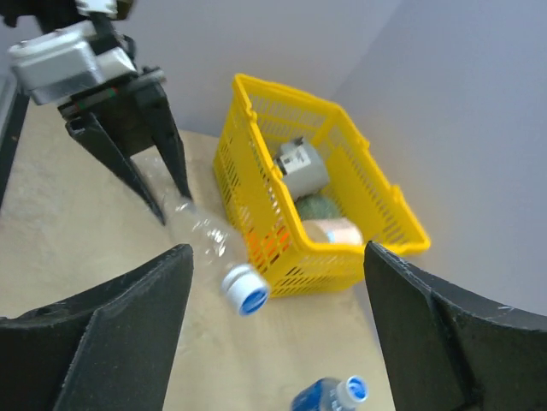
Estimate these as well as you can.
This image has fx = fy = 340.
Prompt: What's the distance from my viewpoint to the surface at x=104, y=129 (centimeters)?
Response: 27.1

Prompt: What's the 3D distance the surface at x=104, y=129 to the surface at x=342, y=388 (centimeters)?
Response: 37.8

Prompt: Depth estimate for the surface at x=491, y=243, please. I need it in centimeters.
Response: 57.6

